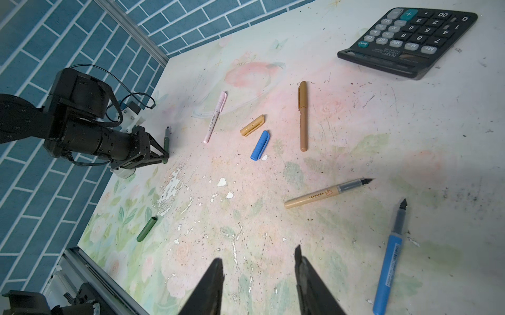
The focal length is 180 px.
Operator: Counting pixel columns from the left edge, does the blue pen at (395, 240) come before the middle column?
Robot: no
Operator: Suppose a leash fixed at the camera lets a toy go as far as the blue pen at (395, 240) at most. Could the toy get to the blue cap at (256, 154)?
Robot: no
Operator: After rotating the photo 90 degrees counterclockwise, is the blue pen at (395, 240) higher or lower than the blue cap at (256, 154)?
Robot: higher
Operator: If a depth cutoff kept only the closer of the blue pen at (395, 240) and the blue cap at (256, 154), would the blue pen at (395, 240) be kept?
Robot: yes
